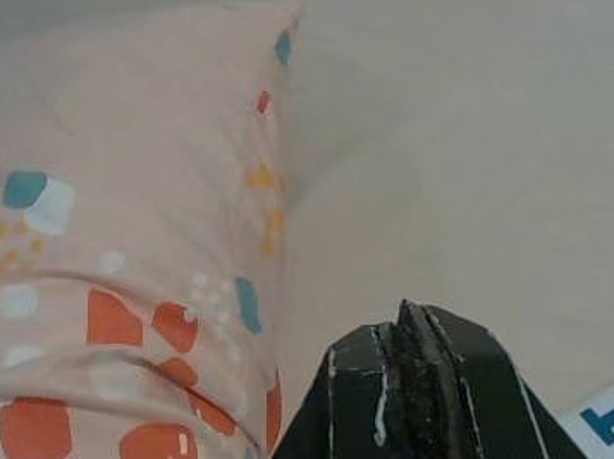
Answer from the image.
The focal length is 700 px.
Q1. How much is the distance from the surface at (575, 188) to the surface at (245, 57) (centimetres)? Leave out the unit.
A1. 25.1

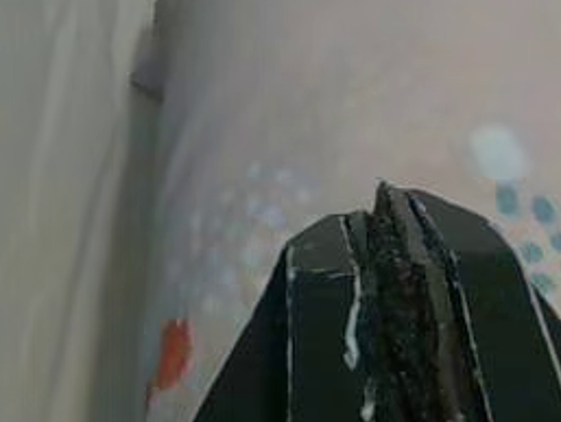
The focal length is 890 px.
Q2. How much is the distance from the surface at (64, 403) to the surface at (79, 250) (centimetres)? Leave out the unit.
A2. 8.6

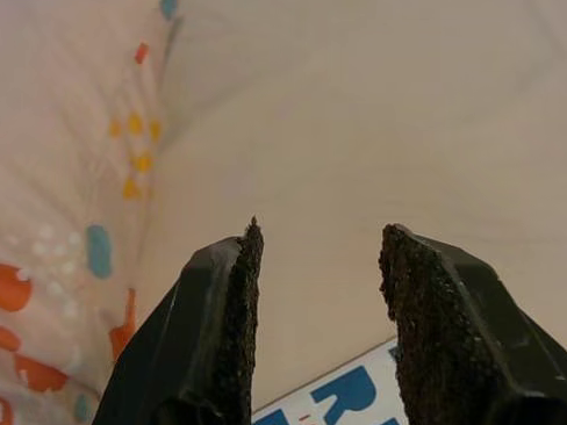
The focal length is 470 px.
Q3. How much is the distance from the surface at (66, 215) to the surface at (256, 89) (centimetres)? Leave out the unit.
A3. 25.3

